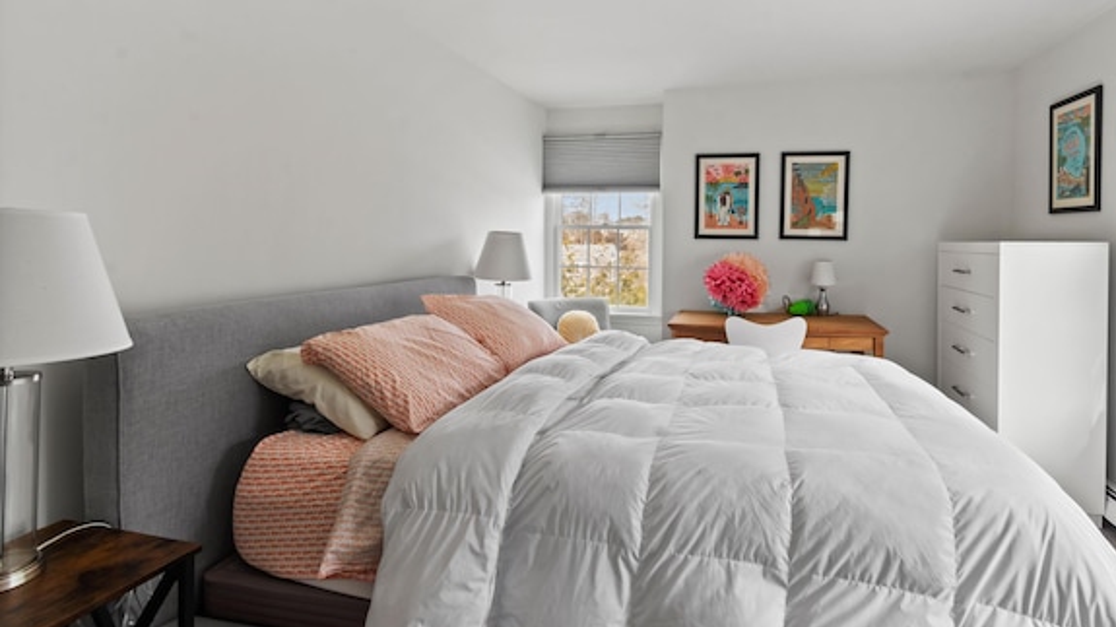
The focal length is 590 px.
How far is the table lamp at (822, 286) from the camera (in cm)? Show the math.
Endpoints: (823, 259), (823, 315)
Actual size ≈ 38.1 cm
Size in the image = 315 − 259 = 56 px
Depth = focal length × actual size / size in the image = 590 × 38.1 / 56 = 401.4 cm
